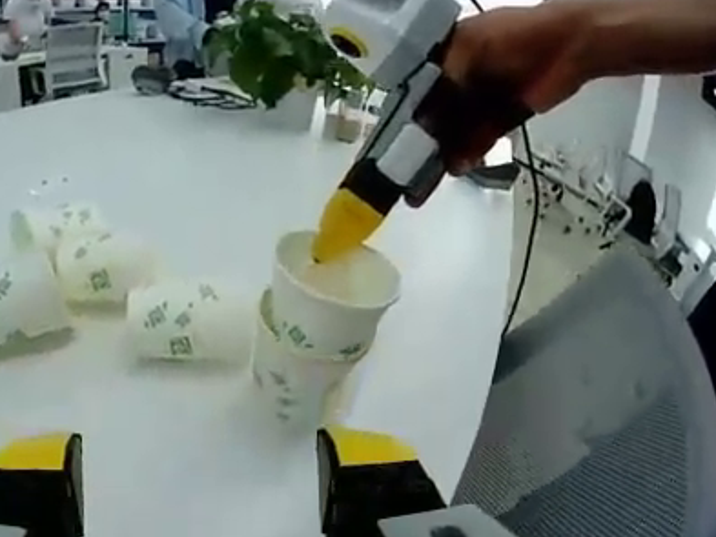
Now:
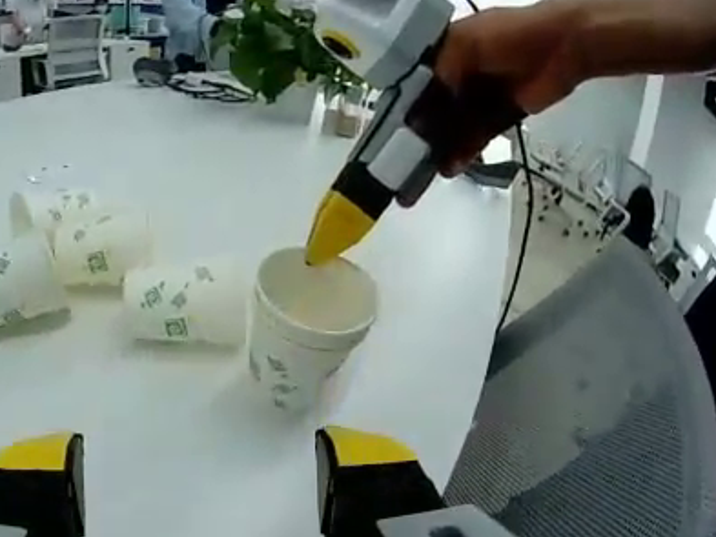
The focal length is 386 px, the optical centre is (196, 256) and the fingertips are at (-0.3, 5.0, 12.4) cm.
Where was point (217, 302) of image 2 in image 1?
[221, 320]
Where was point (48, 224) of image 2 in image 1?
[49, 242]
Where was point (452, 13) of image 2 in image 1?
[459, 12]
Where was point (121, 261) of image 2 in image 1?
[123, 280]
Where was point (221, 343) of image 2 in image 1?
[225, 360]
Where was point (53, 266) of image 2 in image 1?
[55, 284]
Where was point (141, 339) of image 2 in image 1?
[146, 357]
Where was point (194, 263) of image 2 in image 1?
[197, 280]
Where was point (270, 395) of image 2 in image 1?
[273, 409]
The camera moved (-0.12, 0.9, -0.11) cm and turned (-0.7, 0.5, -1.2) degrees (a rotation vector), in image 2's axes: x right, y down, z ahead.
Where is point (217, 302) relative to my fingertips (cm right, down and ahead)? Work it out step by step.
Match in image 1: (221, 320)
Lens distortion: small
Corrected for the turn = (221, 320) rotated by (0.7, -0.5, 1.2) degrees = (216, 316)
Shift in y = 316 - 302 = 14 px
Pixels from centre = 316 - 256 = 60 px
Depth = (focal length * move down - pixels from centre * move ahead) / shift = (386 * 0.9 - 60 * (-0.11)) / 14 = (347.4 - (-6.6)) / 14 = 354 / 14 = 25.3 cm
Right of the camera = (x - centre x) * depth / focal length = (217 - 196) * 25.3 / 386 = 1.4 cm
Down from the camera = (y - centre y) * depth / focal length = (302 - 256) * 25.3 / 386 = 3.0 cm
Offset = (right, down, depth) - fingertips = (1.4, 3.0, 25.3) - (-0.3, 5.0, 12.4) = (1.7, -2.0, 12.9) cm
If I closed now, would that point be between the fingertips? no
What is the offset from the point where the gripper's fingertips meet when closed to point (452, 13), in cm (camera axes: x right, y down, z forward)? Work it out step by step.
Match in image 1: (459, 12)
Lens distortion: too large to triangulate
Depth: about 15.5 cm
Right of the camera: about 15.2 cm
Down from the camera: about -14.3 cm
Offset = (right, down, depth) - fingertips = (15.2, -14.3, 15.5) - (-0.3, 5.0, 12.4) = (15.5, -19.3, 3.1) cm
If I closed now, would that point be between the fingertips? no
